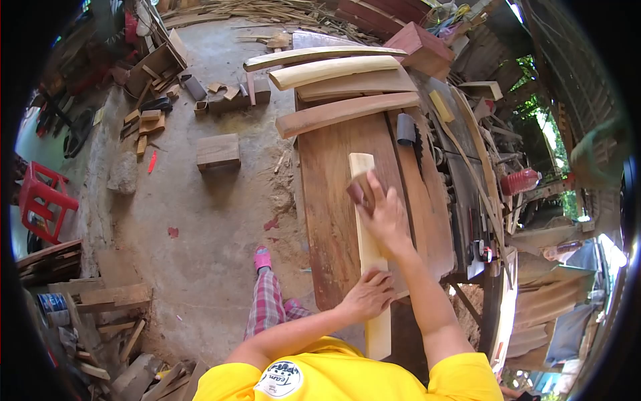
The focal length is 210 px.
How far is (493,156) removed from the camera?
1.16 m

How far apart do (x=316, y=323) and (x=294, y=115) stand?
0.46m

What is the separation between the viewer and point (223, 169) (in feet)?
3.94

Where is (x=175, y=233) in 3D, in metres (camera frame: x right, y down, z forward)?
(-0.964, 0.177, 1.056)

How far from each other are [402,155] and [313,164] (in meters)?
0.30

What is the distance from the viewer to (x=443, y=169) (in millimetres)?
805

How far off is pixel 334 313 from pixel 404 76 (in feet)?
2.87

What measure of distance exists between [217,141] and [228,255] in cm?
70.9

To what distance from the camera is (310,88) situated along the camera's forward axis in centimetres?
48.9

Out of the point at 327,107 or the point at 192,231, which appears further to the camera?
the point at 192,231

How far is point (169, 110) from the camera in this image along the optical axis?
1146mm

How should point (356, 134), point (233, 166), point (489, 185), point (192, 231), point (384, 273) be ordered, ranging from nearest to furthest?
1. point (384, 273)
2. point (356, 134)
3. point (489, 185)
4. point (192, 231)
5. point (233, 166)

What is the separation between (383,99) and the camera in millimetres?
585

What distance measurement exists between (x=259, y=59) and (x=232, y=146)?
80.6 cm

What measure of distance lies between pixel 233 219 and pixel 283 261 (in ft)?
1.36

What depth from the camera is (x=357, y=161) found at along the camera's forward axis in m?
0.50

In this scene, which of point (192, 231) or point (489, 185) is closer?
point (489, 185)

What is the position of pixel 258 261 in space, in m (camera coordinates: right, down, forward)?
(-0.392, 0.330, 1.146)

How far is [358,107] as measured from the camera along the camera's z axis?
21.24 inches

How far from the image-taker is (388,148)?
1.866 feet

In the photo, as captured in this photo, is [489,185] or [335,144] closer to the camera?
[335,144]

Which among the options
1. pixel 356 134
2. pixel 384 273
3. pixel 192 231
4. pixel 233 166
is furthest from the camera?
pixel 233 166

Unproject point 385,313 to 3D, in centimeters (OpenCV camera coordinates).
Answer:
(14.4, 25.5, 42.0)
